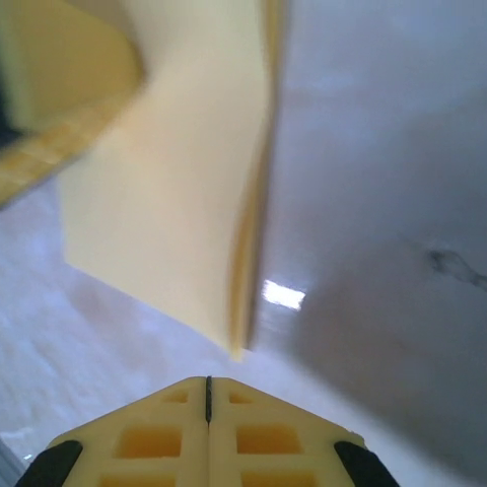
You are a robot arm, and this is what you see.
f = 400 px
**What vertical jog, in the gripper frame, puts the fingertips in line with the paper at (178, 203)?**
Up by 3.4 centimetres

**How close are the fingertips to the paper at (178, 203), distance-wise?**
Around 5.4 centimetres

